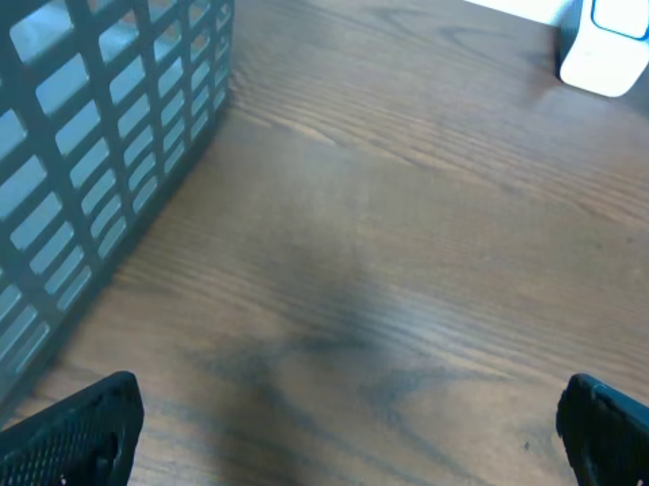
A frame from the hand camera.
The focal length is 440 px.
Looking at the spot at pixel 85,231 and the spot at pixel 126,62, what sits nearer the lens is the spot at pixel 126,62.
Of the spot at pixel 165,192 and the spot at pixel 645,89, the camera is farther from the spot at pixel 645,89.
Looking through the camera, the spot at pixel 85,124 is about 19.4 cm away.
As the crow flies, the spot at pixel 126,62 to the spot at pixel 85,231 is 9.0 cm.
